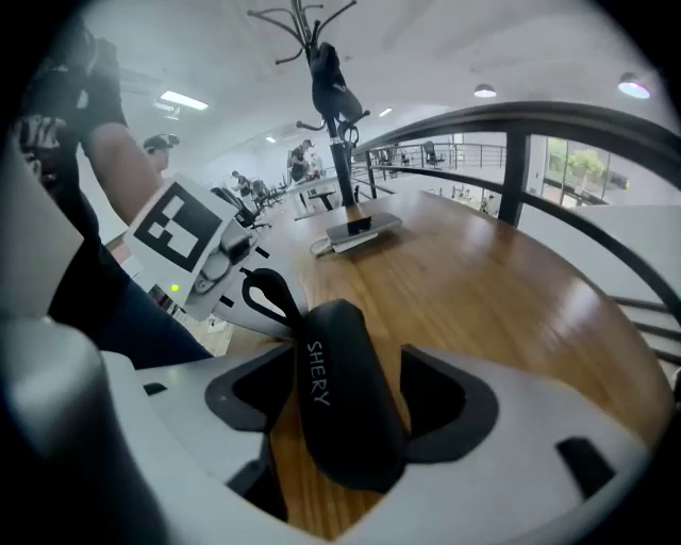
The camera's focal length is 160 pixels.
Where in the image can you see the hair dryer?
not found

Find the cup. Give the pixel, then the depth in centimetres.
no cup in this image

Find the case. Give the pixel, then the depth in centimetres.
column 338, row 395, 10cm

